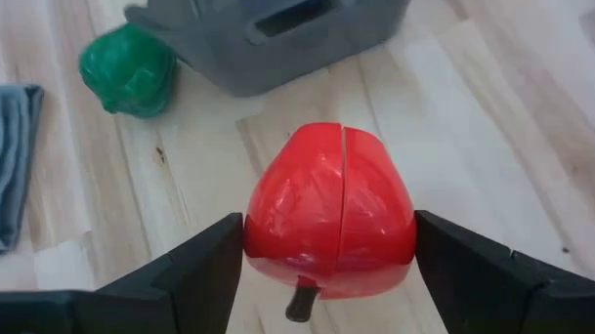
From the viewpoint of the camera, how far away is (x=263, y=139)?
0.191m

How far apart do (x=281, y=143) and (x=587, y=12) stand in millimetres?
183

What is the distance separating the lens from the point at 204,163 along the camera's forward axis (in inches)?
7.65

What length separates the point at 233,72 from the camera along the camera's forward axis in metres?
0.162

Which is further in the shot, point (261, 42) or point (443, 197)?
point (443, 197)

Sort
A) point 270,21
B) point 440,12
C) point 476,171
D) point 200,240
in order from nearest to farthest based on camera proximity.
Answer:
point 200,240 < point 270,21 < point 476,171 < point 440,12

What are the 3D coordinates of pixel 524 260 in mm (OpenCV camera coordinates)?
(50, 20, 69)

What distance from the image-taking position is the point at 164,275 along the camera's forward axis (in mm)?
63

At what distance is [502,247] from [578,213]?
11.8 cm

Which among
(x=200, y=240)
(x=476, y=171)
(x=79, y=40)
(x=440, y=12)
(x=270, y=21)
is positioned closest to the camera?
(x=200, y=240)

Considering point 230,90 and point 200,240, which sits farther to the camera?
point 230,90

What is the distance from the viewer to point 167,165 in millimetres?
198

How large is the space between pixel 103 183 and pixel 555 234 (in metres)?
0.258

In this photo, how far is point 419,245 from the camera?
9.8cm

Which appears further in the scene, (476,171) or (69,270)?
(69,270)

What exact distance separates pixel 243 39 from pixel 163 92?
7.6 cm

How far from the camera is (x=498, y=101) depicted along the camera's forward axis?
0.172 metres

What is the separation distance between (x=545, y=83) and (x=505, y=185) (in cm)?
6.1

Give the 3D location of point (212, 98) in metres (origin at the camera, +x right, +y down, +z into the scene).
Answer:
(-0.054, -0.044, 0.203)

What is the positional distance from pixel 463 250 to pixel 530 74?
147 mm

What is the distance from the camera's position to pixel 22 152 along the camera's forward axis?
0.213 metres

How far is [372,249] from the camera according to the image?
0.279ft

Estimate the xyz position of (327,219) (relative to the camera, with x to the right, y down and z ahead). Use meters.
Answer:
(0.008, 0.014, 0.086)
